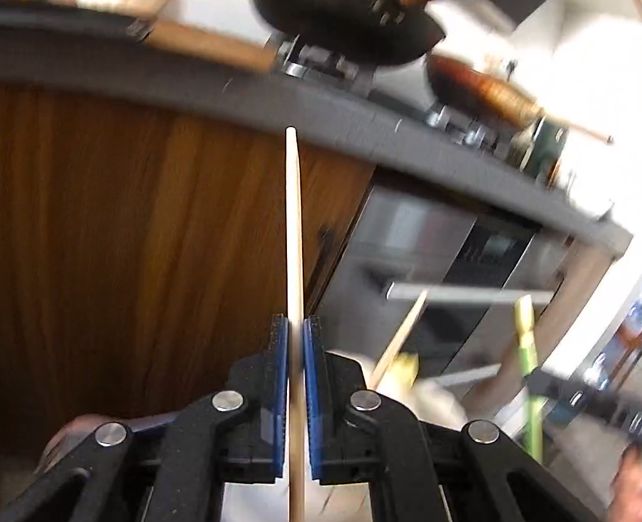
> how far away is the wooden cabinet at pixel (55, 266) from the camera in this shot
12.1 in
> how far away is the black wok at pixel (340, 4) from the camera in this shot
16.4 in
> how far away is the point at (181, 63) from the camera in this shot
9.2 in
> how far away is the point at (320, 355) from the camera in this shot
3.9 in
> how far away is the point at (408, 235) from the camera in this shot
18.5 in
